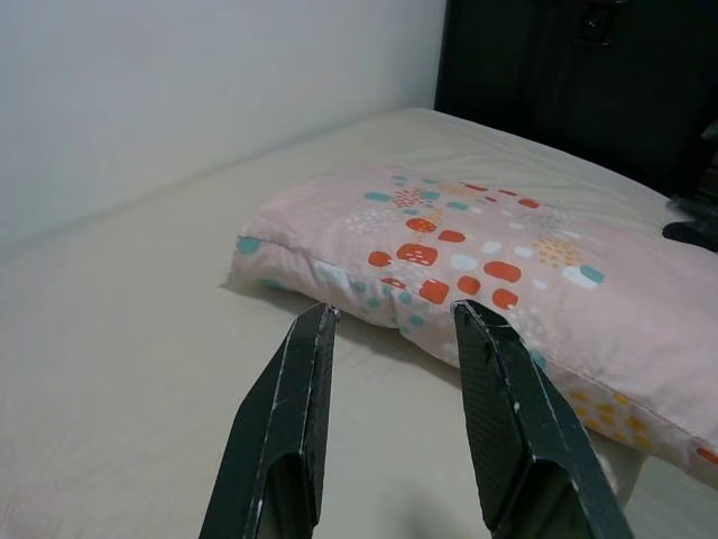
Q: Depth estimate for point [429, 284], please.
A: 48.3 cm.
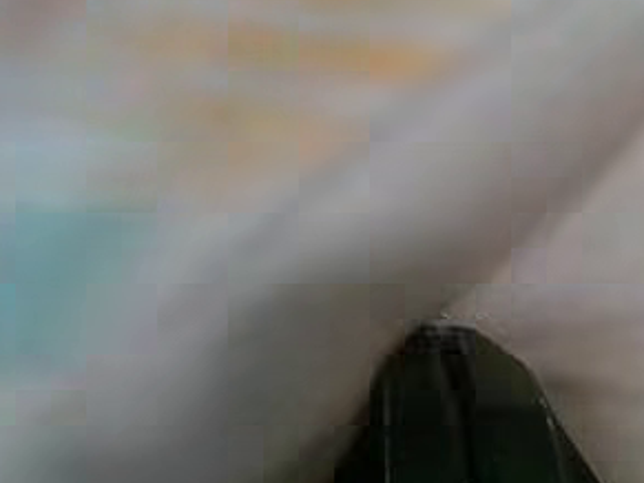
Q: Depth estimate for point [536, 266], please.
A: 9.6 cm.
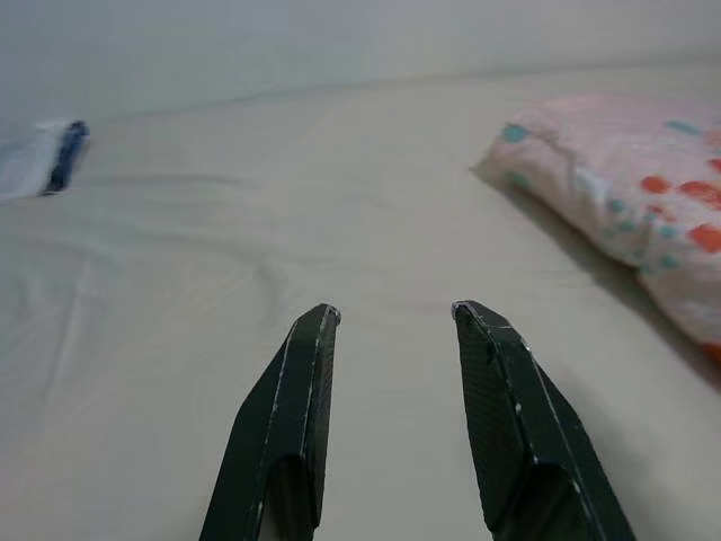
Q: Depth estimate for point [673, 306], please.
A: 42.4 cm.
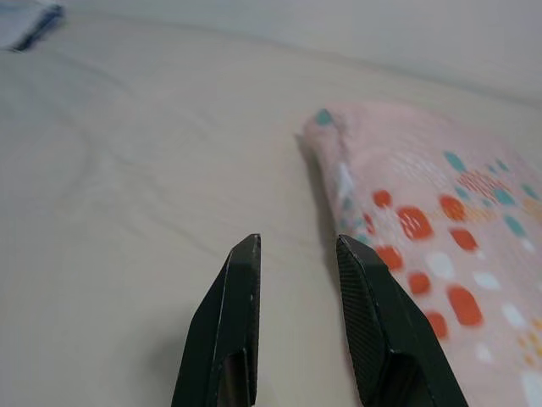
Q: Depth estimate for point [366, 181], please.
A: 40.7 cm.
